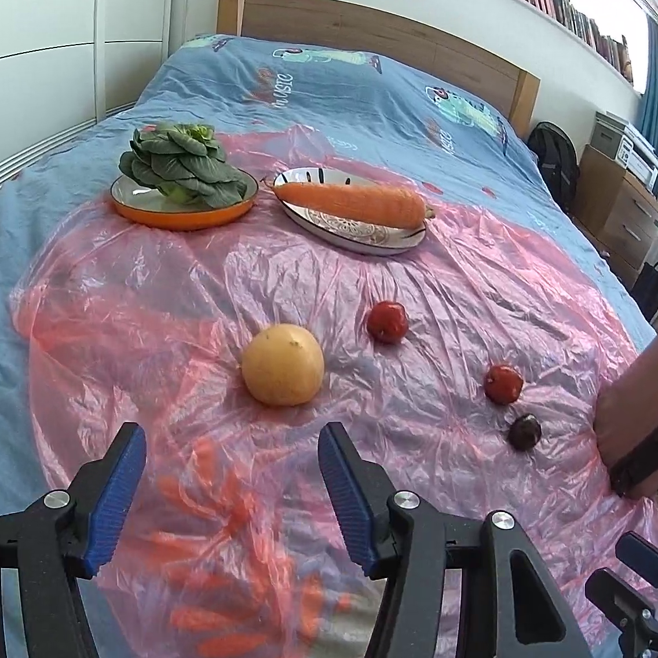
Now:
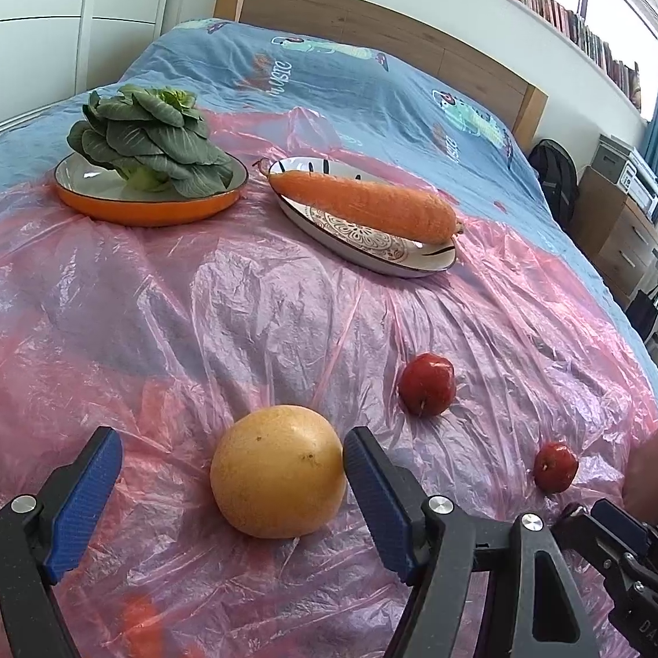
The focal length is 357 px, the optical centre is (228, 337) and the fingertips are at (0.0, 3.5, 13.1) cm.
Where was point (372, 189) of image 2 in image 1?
[351, 191]
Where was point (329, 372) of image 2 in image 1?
[316, 314]
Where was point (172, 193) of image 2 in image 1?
[202, 205]
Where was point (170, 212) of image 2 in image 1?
[203, 219]
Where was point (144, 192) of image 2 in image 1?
[181, 204]
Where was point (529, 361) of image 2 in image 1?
[484, 310]
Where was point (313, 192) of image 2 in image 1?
[306, 197]
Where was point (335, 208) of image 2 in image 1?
[323, 207]
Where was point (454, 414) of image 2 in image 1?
[411, 342]
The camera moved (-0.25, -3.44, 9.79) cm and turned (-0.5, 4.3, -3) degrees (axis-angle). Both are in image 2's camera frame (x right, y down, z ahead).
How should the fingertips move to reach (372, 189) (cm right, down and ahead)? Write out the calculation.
Same point in image 1: (351, 191)
Lens distortion: significant, but it mostly cancels in the depth
Without the rotation = (351, 191) rotated by (0.5, -4.3, 3) degrees = (329, 197)
Parallax in x = 329 - 372 = -43 px
Pixels from centre = 329 - 228 = 101 px
Depth = (focal length * move right - pixels from centre * move ahead) / parallax = (357 * (-0.25) - 101 * 9.79) / (-43) = (-89.25 - 988.79) / (-43) = -1078.04 / (-43) = 25.1 cm
Right of the camera ≈ 11.5 cm
Down from the camera ≈ -11.9 cm
Offset = (right, down, depth) - fingertips = (11.5, -11.9, 25.1) - (0.0, 3.5, 13.1) = (11.5, -15.4, 12.0) cm
Would the fingertips close on that exact spot? no
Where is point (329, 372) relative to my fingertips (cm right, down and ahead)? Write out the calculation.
Same point in image 1: (316, 314)
Lens distortion: small
Without the rotation = (316, 314) rotated by (0.5, -4.3, 3) degrees = (289, 315)
Parallax in y = 315 - 372 = -57 px
Pixels from centre = 315 - 337 = -22 px
Depth = (focal length * move down - pixels from centre * move ahead) / parallax = (357 * (-3.44) - (-22) * 9.79) / (-57) = (-1228.08 - (-215.38)) / (-57) = -1012.7 / (-57) = 17.8 cm
Right of the camera = (x - centre x) * depth / focal length = (329 - 228) * 17.8 / 357 = 5.0 cm
Down from the camera = (y - centre y) * depth / focal length = (372 - 337) * 17.8 / 357 = 1.7 cm
Offset = (right, down, depth) - fingertips = (5.0, 1.7, 17.8) - (0.0, 3.5, 13.1) = (5.0, -1.8, 4.7) cm
Would the fingertips close on that exact spot? no
